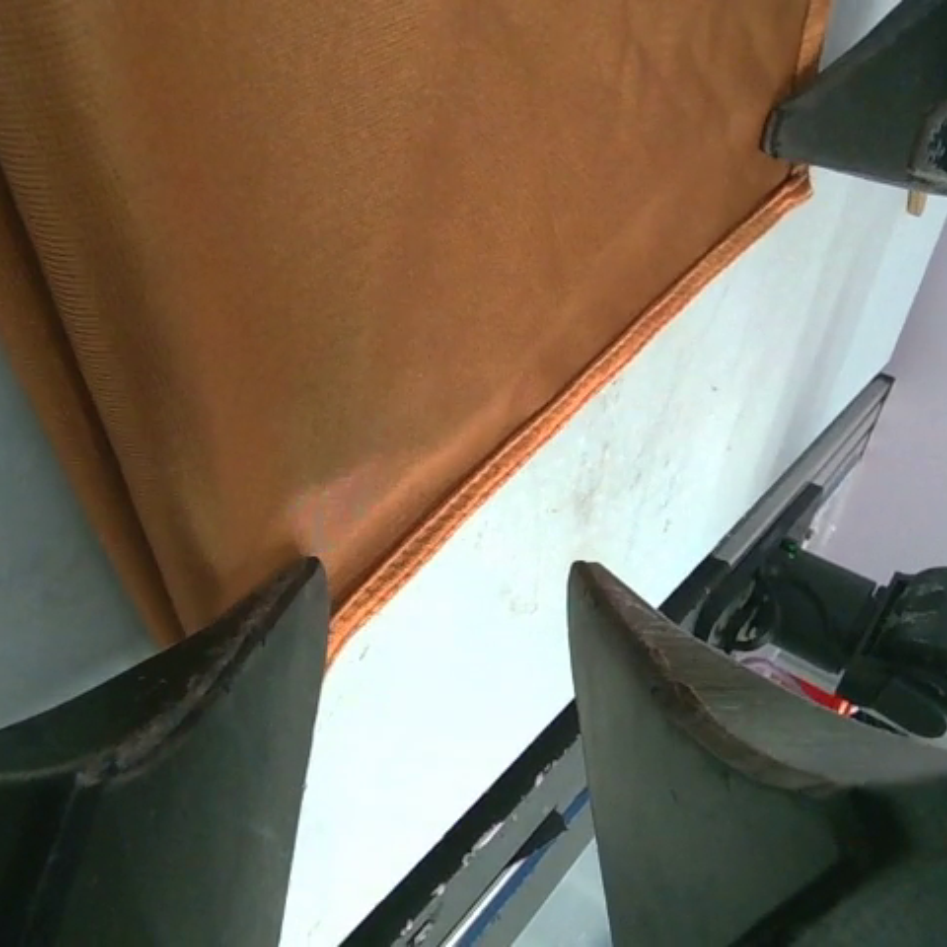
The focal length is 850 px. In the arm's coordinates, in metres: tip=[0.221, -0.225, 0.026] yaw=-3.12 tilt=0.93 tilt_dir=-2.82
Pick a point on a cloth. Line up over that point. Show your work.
Cloth: at (336, 221)
Where the gripper would land: (352, 534)
Error right in the image ≈ 0.000 m
Error up in the image ≈ 0.060 m
Image right, in the arm's axes = (cos(yaw), sin(yaw)) = (cos(-3.12), sin(-3.12)) = (-1.000, -0.022)
Image up, in the arm's axes = (-sin(yaw), cos(yaw)) = (0.022, -1.000)
Move = error right × image right + error up × image up = 0.000 × (-1.000, -0.022) + 0.060 × (0.022, -1.000) = (0.001, -0.060) m
Target = tip + move = (0.221, -0.225) + (0.001, -0.060) = (0.222, -0.285) m
Length of the move = √(0.001² + (-0.060)²) = 0.060 m
Lined up before the move (within 0.02 m)? 0.060 ≥ 0.02, so no
